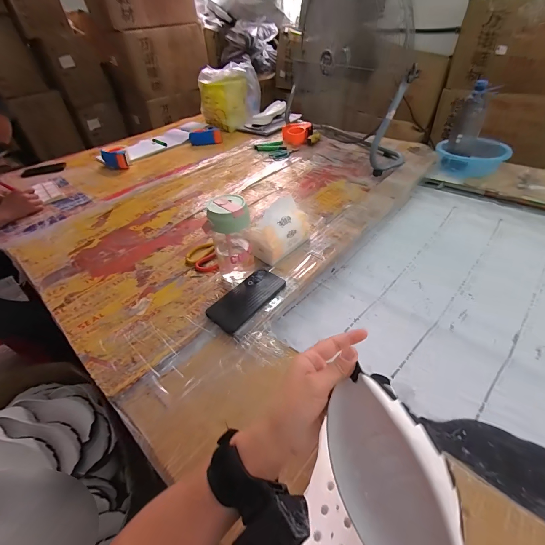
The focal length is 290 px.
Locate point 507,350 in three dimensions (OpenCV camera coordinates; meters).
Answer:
(0.432, 0.144, 0.533)

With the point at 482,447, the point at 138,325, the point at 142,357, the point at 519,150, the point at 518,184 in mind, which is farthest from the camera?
the point at 519,150

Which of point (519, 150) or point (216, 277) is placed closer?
point (216, 277)

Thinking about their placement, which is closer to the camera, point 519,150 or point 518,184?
point 518,184

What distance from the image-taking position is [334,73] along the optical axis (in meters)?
1.010

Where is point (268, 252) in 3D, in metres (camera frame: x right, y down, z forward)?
(-0.010, -0.047, 0.670)

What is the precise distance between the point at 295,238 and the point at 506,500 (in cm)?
54.7

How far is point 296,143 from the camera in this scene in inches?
50.85

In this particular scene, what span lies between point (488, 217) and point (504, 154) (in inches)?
10.77

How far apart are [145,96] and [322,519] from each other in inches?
100.53

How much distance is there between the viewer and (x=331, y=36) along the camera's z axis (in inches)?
40.99

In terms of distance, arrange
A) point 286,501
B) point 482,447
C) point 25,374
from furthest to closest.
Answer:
point 25,374
point 482,447
point 286,501

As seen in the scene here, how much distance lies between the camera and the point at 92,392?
772mm

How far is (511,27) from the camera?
4.426 feet

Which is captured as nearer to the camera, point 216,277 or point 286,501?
point 286,501

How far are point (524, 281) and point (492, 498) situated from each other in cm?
49.7

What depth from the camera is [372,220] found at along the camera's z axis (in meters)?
0.832

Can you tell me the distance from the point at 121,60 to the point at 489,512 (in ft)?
9.170

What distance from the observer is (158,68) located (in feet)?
6.612

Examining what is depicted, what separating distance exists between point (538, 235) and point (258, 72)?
7.537 feet

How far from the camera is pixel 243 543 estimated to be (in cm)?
24.5

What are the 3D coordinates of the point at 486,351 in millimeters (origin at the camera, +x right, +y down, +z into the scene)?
(395, 145, 537)

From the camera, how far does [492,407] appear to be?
463 mm
